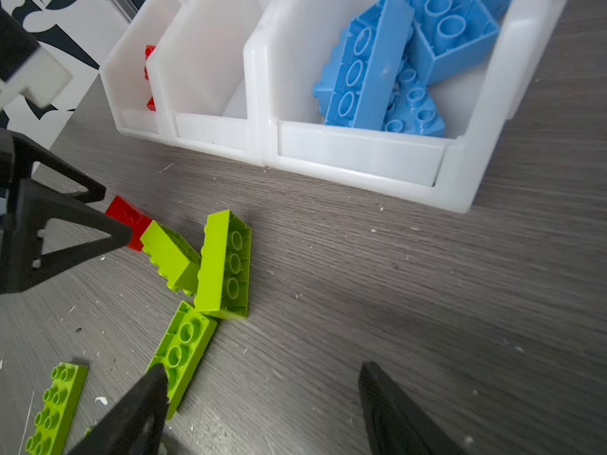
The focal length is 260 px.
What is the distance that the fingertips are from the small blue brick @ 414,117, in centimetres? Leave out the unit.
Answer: 15
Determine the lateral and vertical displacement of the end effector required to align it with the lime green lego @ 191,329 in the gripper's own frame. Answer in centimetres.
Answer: 5 to the left / 5 down
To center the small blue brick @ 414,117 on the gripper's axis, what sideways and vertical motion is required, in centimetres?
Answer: 9 to the right / 7 up
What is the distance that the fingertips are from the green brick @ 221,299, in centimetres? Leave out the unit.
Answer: 6
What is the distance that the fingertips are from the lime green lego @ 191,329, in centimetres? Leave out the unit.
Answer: 10
